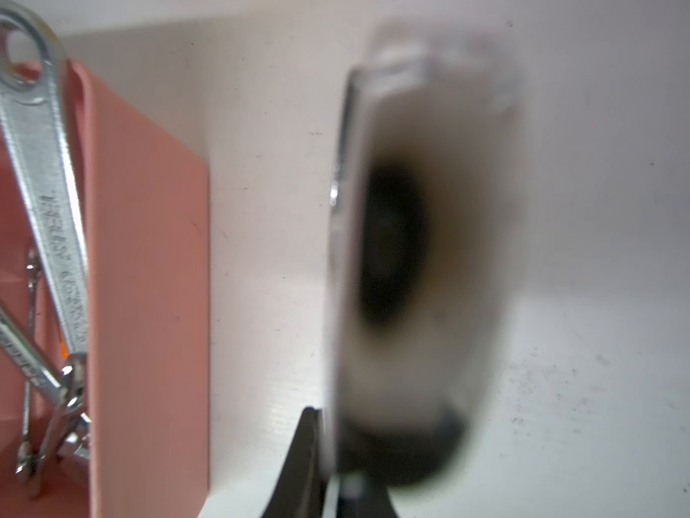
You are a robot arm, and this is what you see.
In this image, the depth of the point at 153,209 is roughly 12.5cm.
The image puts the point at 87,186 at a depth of 9.6cm.
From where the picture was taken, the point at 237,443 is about 18.5cm away.
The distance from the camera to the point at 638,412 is 16.6cm.
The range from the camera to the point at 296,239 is 17.6cm.
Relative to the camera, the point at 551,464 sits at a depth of 17.0cm.
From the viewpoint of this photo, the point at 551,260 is 16.6cm away.
